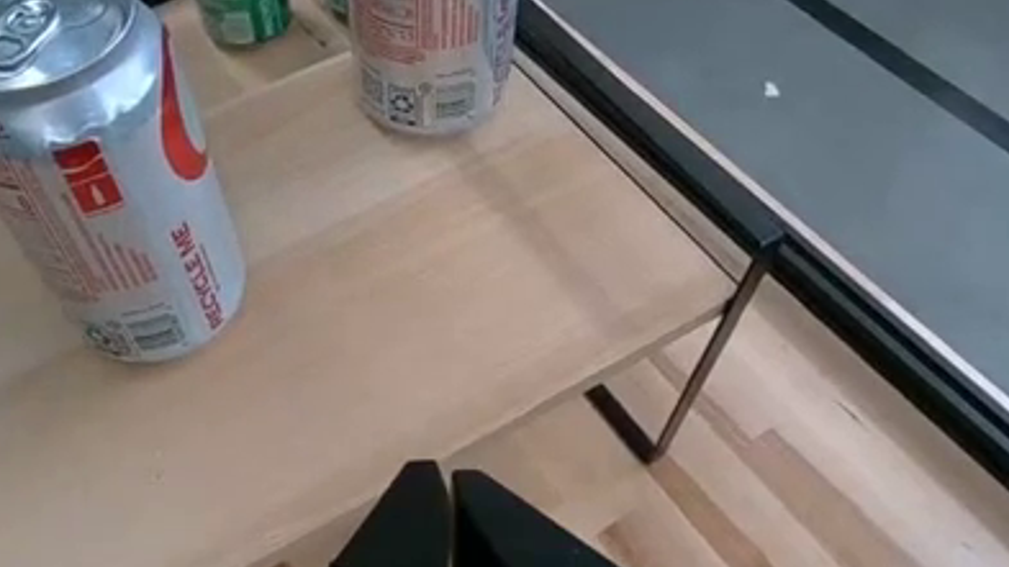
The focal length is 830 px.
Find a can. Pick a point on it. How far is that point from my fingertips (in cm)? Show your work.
Where the fingertips would meet: pixel (466, 495), depth ≈ 10.9 cm
Can: pixel (57, 88), depth ≈ 20.6 cm
Ahead = object depth − fingertip depth = 20.6 − 10.9 = 9.7 cm
Right of the fingertips ≈ -9.2 cm
Down from the fingertips ≈ -8.4 cm
Distance = √(ahead² + right² + down²) = √(9.7² + (-9.2)² + (-8.4)²) = 15.8 cm
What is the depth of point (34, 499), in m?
0.275
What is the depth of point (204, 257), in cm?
27.0
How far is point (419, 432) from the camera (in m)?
0.279
